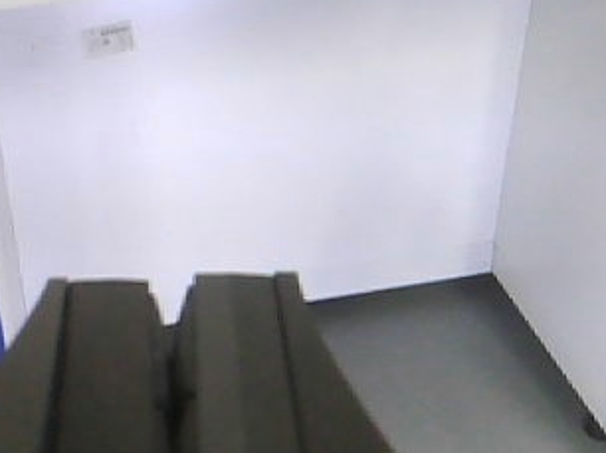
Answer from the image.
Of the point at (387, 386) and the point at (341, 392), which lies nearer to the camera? The point at (341, 392)
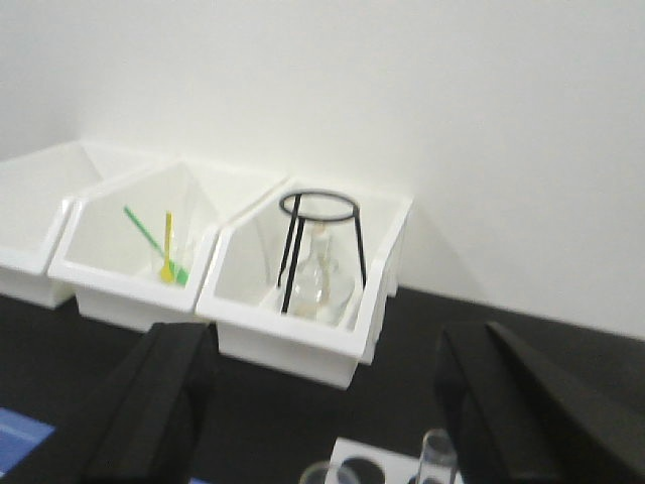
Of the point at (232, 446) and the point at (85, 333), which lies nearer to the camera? The point at (232, 446)
